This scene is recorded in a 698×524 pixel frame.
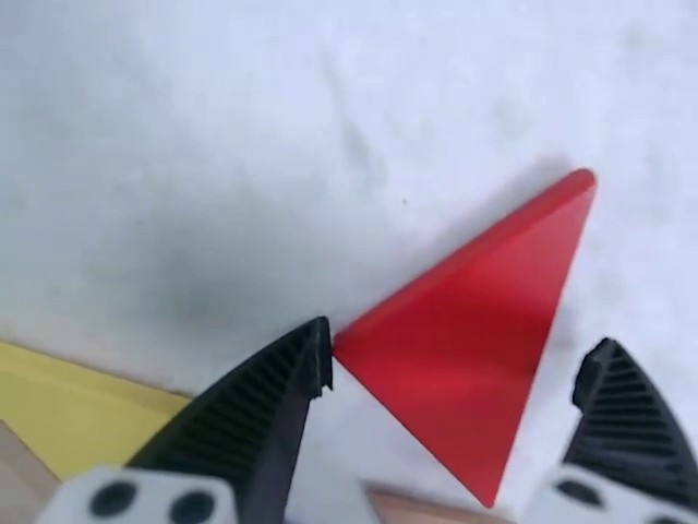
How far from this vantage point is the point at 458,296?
11.0cm

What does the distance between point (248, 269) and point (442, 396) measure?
5.8cm

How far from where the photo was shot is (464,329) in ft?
0.38

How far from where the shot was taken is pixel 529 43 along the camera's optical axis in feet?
0.31

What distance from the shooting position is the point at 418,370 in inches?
4.75

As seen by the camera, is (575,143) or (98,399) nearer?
(575,143)

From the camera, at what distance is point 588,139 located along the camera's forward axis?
10.1cm

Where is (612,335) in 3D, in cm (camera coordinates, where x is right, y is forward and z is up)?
(6.2, 12.1, -1.8)

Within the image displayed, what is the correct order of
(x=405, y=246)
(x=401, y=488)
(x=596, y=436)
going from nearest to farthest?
(x=596, y=436) < (x=405, y=246) < (x=401, y=488)

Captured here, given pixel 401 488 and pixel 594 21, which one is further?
pixel 401 488

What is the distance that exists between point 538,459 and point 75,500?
0.382 ft

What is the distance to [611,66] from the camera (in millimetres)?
94

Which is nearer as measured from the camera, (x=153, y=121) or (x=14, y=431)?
(x=153, y=121)

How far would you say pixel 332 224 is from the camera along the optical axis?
112 millimetres

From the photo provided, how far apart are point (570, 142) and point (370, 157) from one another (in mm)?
41

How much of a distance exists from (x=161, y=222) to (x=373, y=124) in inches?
2.10

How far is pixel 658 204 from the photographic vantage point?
10.6 centimetres

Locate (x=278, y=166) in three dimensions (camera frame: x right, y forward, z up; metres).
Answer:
(-0.018, 0.107, 0.021)

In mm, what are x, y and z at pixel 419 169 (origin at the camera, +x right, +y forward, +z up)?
(13, 105, 20)

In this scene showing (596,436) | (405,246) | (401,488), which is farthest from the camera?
(401,488)

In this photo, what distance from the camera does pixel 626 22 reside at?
0.09 m

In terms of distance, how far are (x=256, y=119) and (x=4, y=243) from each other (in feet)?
0.23
